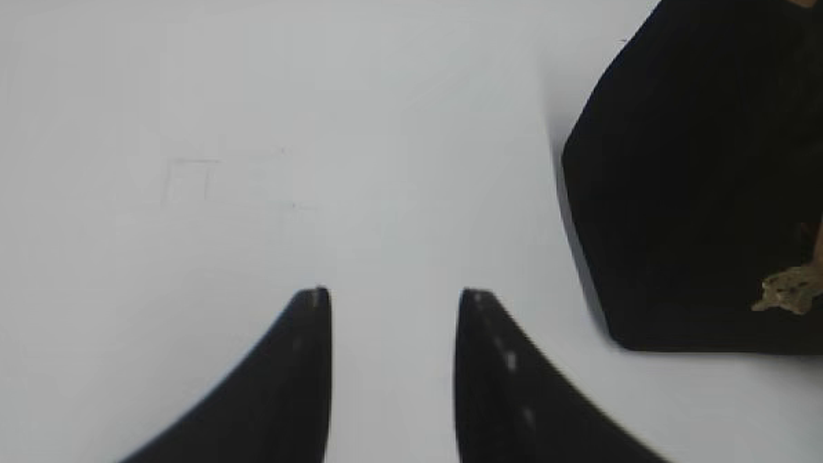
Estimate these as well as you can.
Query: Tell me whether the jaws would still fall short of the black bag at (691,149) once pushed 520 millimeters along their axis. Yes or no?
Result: no
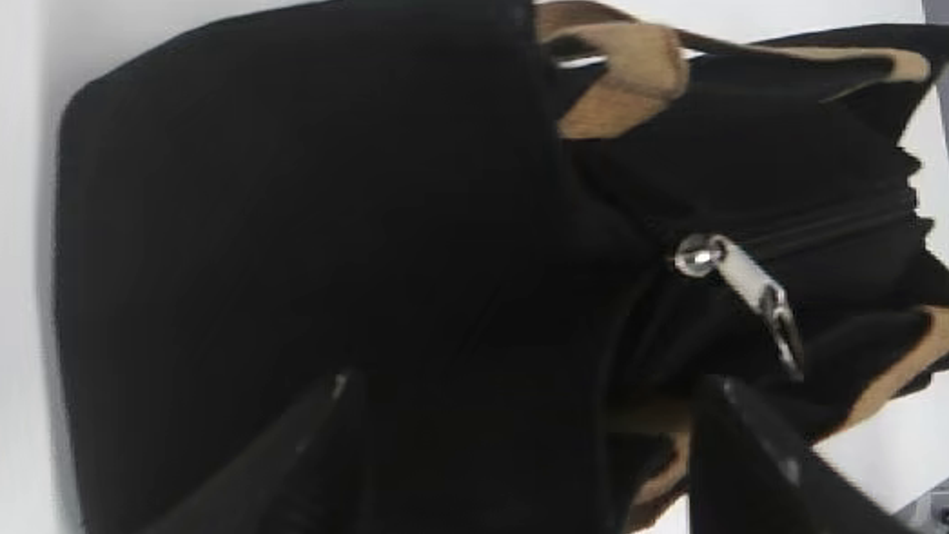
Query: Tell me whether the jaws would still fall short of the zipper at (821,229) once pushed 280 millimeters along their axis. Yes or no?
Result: no
